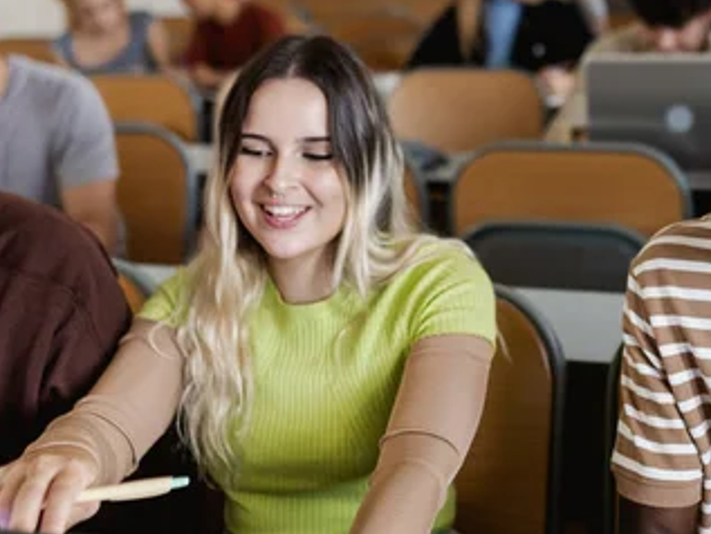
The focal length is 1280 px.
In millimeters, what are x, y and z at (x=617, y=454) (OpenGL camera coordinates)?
(275, -196, -1330)

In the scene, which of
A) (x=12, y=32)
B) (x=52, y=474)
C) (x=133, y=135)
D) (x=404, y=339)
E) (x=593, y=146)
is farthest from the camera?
(x=12, y=32)

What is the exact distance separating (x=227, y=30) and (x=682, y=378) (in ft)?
13.9

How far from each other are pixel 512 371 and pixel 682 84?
130 centimetres

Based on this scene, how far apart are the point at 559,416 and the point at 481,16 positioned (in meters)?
3.10

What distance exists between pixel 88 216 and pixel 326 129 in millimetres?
1358

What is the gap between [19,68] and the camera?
2.89 meters

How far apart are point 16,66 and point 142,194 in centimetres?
45

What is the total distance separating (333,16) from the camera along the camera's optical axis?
7.87 m

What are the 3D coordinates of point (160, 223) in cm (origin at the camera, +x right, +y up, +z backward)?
(-47, 11, -314)

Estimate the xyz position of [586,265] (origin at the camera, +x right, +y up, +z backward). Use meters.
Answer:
(0.42, 0.00, -2.31)

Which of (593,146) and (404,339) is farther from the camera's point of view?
(593,146)

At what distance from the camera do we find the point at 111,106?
4.22 meters

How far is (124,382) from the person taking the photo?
1.51 m

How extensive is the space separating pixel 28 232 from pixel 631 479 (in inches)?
31.8

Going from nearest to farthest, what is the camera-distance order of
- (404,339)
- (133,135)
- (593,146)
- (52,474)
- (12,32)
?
1. (52,474)
2. (404,339)
3. (593,146)
4. (133,135)
5. (12,32)

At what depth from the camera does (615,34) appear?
392 centimetres

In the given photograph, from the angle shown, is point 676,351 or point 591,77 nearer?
point 676,351

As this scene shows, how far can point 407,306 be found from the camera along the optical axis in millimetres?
1504

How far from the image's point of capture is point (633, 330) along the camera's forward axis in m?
1.30

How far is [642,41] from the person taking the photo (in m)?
3.62

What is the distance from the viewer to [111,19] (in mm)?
5247

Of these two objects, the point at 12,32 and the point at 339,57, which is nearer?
the point at 339,57
